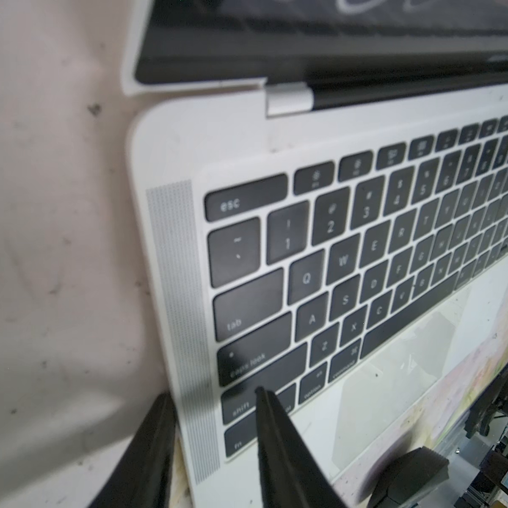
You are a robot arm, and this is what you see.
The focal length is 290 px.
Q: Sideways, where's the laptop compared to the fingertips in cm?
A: 3.8 to the right
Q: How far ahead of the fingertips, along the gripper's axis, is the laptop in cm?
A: 2.5
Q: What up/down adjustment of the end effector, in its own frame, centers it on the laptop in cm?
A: 6.8 up
